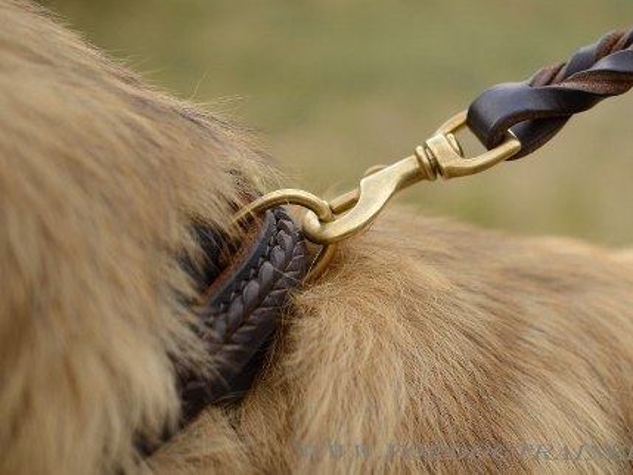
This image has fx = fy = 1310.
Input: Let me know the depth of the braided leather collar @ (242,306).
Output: Roughly 564 millimetres.
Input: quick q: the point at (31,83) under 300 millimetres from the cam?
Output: no
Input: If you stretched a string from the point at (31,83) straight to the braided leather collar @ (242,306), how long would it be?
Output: Straight line: 128 millimetres.
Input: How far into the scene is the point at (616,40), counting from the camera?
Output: I'd say 683 millimetres.
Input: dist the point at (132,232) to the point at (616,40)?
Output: It comes to 290 millimetres.
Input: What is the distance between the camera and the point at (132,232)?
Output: Maybe 530 millimetres.
